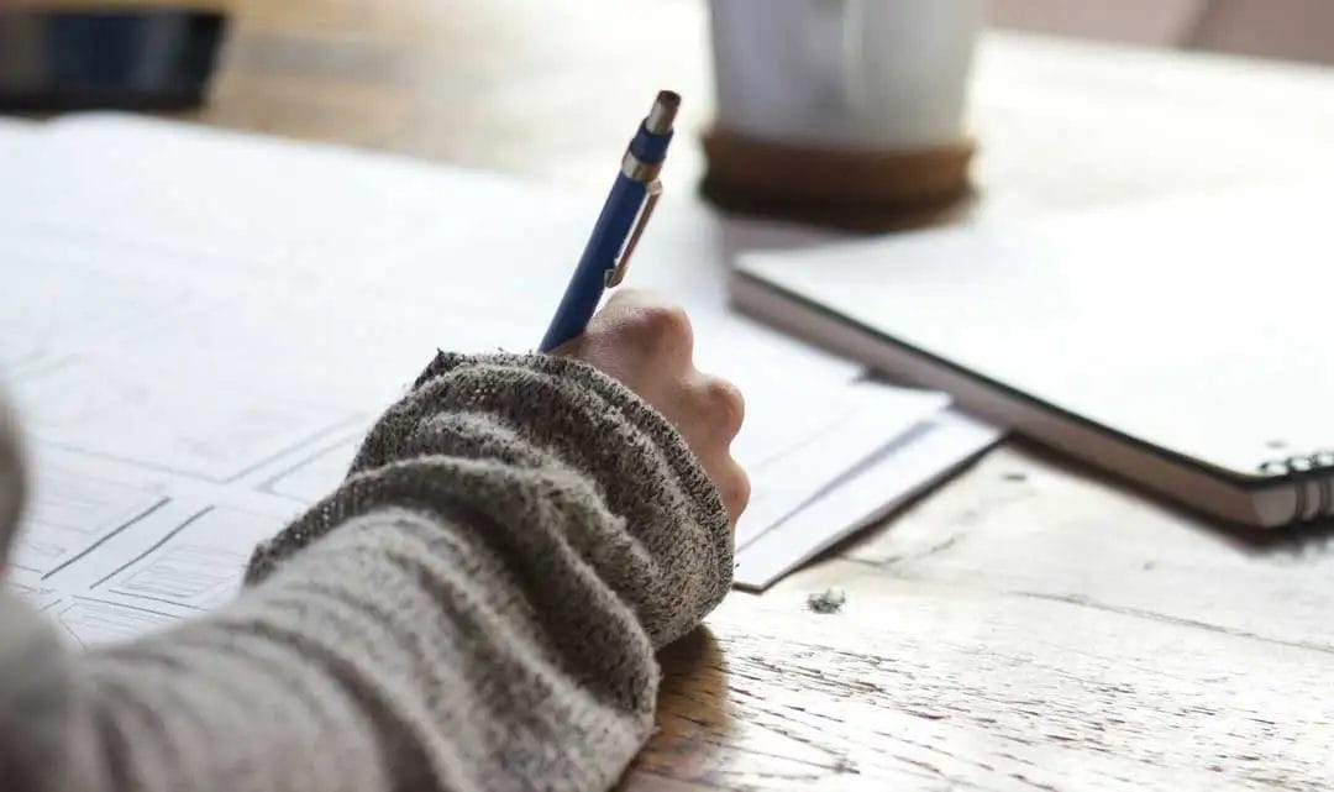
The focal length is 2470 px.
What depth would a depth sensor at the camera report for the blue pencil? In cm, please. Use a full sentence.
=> Along the camera's viewing axis, the blue pencil is 63.3 centimetres out.
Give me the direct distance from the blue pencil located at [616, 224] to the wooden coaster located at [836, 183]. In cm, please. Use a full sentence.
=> The segment joining the blue pencil located at [616, 224] and the wooden coaster located at [836, 183] has a length of 37.3 centimetres.
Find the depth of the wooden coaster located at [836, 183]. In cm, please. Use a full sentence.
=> The wooden coaster located at [836, 183] appears at a camera distance of 99.5 centimetres.
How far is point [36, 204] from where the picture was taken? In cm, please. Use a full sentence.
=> The camera sees point [36, 204] at a depth of 98.5 centimetres.
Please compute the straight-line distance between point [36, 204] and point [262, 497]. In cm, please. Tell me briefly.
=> Straight-line distance, point [36, 204] to point [262, 497]: 34.1 centimetres.
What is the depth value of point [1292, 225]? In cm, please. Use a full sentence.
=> From where the picture was taken, point [1292, 225] is about 91.2 centimetres away.
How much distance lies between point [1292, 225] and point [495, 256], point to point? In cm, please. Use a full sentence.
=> The estimated distance from point [495, 256] to point [1292, 225] is 29.5 centimetres.
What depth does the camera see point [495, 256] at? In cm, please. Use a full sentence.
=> Along the camera's viewing axis, point [495, 256] is 92.0 centimetres out.
